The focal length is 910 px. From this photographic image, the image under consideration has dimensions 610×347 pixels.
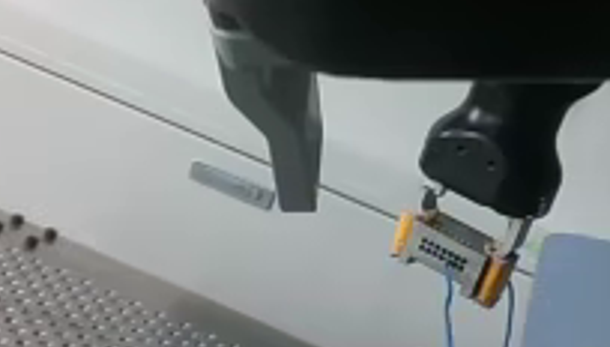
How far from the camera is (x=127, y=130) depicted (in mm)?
1230

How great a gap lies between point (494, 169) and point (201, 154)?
2.645 ft

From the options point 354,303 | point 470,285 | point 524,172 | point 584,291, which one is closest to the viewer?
point 524,172

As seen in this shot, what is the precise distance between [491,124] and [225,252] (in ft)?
2.709

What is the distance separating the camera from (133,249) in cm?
125.5

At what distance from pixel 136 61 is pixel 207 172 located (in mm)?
269

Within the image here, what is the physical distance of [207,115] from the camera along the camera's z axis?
49.73 inches

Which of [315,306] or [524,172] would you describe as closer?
[524,172]

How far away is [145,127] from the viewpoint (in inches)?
48.16

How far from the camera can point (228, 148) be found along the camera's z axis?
1208 mm

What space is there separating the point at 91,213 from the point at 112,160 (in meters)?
0.081

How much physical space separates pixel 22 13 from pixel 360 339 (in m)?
0.729

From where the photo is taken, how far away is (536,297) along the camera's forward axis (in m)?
1.039

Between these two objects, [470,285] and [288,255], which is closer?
[470,285]

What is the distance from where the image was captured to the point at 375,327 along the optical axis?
46.86 inches

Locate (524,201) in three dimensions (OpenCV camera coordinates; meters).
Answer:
(0.109, 0.014, 0.443)

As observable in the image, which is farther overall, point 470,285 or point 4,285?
point 4,285

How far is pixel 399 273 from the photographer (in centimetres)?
117.2

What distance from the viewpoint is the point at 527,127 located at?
1.393 ft

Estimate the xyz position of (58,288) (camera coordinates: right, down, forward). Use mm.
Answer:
(-174, 82, 672)

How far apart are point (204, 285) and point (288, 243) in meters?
0.131

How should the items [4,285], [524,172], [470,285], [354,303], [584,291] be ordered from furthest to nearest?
[354,303] → [584,291] → [4,285] → [470,285] → [524,172]

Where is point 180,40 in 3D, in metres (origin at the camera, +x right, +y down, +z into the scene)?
(-0.186, -0.201, 1.398)
